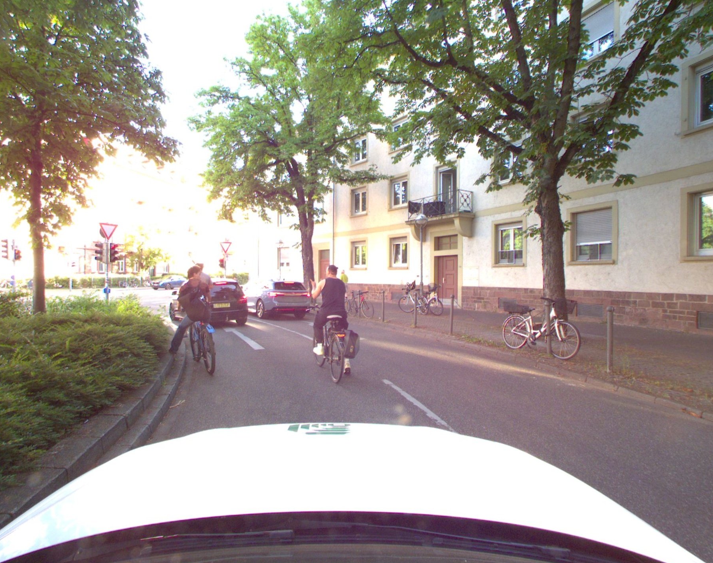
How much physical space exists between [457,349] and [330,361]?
12.3 ft

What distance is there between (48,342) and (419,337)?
803cm

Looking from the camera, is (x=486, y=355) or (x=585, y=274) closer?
(x=486, y=355)

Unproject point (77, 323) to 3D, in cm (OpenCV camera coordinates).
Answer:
(-432, 64, 552)

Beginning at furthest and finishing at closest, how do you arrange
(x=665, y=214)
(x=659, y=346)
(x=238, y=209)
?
(x=238, y=209), (x=665, y=214), (x=659, y=346)

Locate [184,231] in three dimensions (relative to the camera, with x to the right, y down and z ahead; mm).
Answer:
(-28227, -7980, 60035)

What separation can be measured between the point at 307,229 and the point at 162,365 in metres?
14.9

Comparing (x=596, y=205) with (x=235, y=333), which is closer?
(x=235, y=333)

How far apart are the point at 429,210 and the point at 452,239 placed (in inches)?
74.9

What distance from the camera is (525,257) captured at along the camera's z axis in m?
14.5

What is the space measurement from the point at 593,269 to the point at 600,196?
211 cm

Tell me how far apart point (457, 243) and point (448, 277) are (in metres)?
1.69

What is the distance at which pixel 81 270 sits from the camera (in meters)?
41.6

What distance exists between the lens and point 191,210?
200ft

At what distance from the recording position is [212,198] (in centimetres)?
2123

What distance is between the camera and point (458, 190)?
16.7 m

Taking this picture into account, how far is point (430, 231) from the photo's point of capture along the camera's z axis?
18.5 metres

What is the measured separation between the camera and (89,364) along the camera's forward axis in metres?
3.88

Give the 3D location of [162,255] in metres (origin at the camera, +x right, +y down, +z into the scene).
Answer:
(-25.02, -3.30, 46.94)

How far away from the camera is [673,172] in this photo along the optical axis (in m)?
10.5

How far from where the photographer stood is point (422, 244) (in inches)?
746

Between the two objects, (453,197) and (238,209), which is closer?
(453,197)

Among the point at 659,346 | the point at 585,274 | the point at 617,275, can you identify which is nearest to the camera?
the point at 659,346
